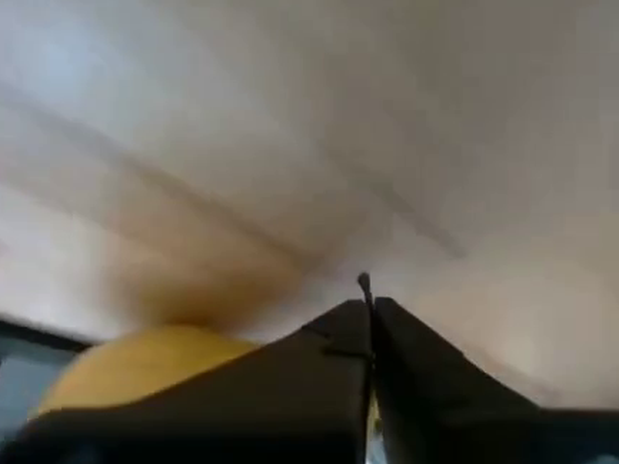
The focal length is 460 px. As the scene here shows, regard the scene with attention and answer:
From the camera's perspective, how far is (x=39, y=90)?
0.221 feet

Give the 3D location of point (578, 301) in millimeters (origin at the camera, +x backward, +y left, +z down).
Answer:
(-122, -72, 19)

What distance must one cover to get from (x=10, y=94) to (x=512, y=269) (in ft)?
0.34

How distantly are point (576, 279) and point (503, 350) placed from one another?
1.97 inches

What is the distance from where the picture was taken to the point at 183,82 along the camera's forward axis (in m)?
0.07

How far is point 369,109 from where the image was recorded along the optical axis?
0.07 meters

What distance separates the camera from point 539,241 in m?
0.10

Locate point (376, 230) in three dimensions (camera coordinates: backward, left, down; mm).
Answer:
(-94, -14, 0)

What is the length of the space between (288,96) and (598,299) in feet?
0.34

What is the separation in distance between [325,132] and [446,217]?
0.03 metres

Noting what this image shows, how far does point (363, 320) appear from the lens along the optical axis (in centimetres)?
8.4

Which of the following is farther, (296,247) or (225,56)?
(296,247)

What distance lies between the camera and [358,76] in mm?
63

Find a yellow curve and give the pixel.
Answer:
(140,369)

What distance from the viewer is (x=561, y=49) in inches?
2.30

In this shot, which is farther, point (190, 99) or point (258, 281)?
point (258, 281)

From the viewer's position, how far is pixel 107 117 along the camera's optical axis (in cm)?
7.1

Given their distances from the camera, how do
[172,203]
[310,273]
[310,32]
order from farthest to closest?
1. [310,273]
2. [172,203]
3. [310,32]
